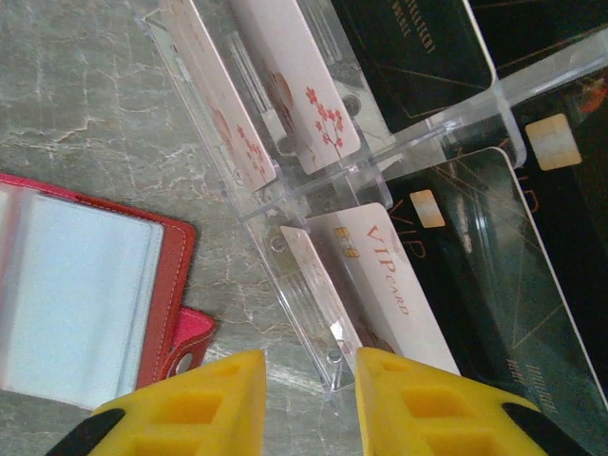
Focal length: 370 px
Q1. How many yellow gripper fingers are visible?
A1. Two

Q2. Depth reading at the credit cards at (304, 90)?
A2. Approx. 110 mm

Q3. Figure out whether the surface at (381, 180) or the surface at (463, 388) is nearer the camera.
A3. The surface at (463, 388)

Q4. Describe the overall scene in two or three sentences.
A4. A clear plastic organizer holding dark and pale cards sits on a grey, stone-patterned surface. To its left lies an open red card holder with clear plastic sleeves. Two yellow gripper fingers reach in from the bottom of the view.

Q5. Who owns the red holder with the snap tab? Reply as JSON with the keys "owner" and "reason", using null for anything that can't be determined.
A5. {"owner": null, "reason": "The photo doesn't show who the holder belongs to, so I can't tell."}

